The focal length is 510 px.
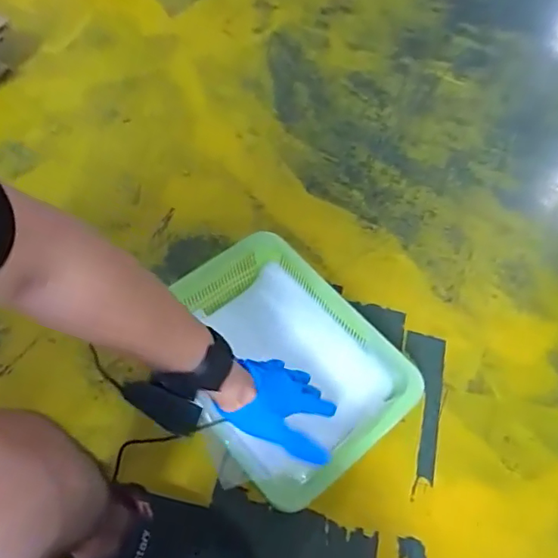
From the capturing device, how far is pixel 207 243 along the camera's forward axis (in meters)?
0.81

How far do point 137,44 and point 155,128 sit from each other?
25.2 centimetres

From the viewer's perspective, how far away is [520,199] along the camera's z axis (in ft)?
2.85

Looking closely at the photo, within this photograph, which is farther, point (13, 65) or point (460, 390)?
point (13, 65)

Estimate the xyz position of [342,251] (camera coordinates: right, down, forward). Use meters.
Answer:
(0.102, -0.044, 0.816)

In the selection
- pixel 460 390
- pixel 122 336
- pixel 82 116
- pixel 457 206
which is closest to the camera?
pixel 122 336

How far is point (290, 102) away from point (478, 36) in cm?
47.6

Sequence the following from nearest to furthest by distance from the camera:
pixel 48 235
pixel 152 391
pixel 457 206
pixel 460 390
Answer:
pixel 48 235, pixel 152 391, pixel 460 390, pixel 457 206

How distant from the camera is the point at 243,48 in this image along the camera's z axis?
104.8cm

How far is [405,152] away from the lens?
92.3 cm

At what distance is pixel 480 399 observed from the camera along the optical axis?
0.69 meters

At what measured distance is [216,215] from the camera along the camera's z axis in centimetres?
83.8

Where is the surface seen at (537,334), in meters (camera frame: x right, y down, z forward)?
(0.370, 0.079, 0.729)

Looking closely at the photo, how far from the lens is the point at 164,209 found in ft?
2.79

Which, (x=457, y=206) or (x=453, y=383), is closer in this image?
(x=453, y=383)

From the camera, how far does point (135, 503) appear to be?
54.7 centimetres

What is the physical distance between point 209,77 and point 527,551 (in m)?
0.93

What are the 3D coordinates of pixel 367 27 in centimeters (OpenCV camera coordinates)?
(19.4, -55.3, 112.1)

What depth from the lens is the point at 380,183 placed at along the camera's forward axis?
0.89m

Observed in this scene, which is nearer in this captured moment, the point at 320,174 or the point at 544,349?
the point at 544,349

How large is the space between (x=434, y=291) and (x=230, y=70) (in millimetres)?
594

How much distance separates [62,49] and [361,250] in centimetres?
74.9

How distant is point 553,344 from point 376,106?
533mm
